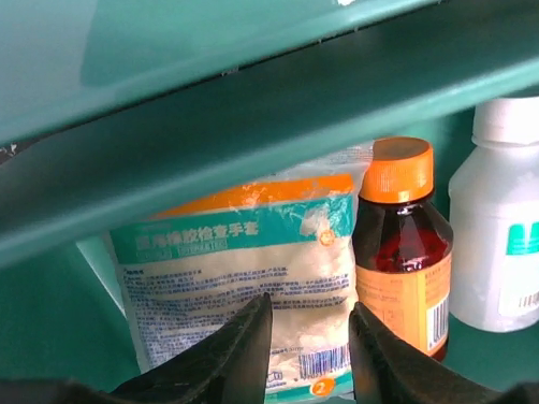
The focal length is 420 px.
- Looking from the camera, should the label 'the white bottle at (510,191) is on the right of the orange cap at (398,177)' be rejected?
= no
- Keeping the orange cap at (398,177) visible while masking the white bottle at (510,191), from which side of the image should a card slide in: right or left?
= right
